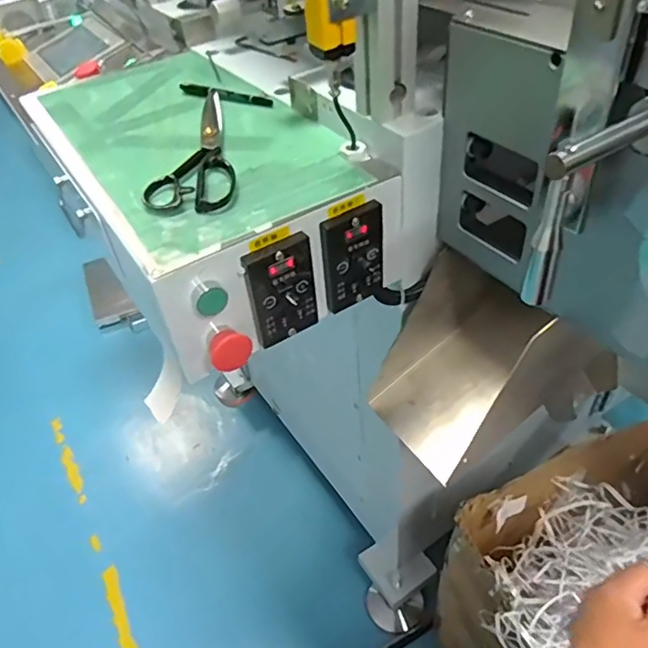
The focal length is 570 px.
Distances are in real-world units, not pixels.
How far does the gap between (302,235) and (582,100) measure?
235 millimetres

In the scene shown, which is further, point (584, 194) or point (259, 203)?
point (259, 203)

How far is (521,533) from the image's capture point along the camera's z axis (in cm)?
95.9

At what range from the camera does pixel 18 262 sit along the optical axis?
221.4cm

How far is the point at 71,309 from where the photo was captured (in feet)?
6.309

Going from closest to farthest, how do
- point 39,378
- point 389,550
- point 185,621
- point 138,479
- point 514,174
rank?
point 514,174
point 389,550
point 185,621
point 138,479
point 39,378

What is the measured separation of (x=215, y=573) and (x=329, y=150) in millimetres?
1110

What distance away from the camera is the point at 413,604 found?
1197 millimetres

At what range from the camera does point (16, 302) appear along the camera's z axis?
2044mm

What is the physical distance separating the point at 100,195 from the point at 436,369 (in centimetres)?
40.8

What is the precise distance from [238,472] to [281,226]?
110.3cm

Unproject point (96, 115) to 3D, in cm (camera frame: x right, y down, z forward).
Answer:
(-27.6, -25.3, 68.9)

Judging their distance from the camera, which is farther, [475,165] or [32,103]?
[32,103]

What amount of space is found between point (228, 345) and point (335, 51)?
0.261m

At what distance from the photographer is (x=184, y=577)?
1310 millimetres

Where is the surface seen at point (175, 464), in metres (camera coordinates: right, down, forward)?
(-0.398, 0.376, 1.498)

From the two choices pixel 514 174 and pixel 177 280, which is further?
pixel 514 174

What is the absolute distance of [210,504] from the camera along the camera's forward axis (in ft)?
4.680

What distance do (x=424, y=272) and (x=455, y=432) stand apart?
0.179 meters

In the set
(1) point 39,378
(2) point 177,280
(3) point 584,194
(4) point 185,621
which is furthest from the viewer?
(1) point 39,378

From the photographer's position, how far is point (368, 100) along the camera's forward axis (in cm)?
53.3

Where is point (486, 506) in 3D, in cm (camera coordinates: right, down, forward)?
(24.4, 27.4, 84.6)

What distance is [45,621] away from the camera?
1224 mm
